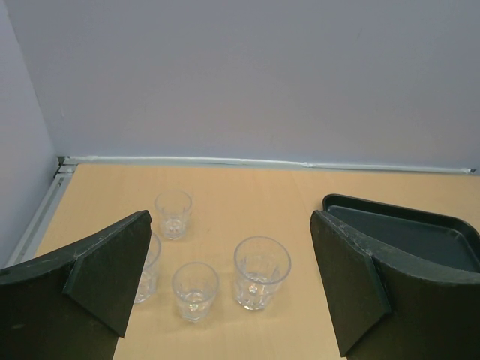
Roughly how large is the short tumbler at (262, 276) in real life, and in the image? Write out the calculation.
True size: about 11.0 cm
Endpoints: (262, 237), (262, 308)
Size in the image = 308 - 237 = 71 px
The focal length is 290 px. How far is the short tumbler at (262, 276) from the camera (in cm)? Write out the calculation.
Depth = focal length * true size / size in the image = 290 * 11.0 / 71 = 44.9 cm
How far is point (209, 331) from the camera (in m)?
0.421
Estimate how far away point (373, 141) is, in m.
0.781
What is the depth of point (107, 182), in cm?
63.0
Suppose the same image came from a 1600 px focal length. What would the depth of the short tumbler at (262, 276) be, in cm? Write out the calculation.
Depth = focal length * true size / size in the image = 1600 * 11.0 / 71 = 247.9 cm
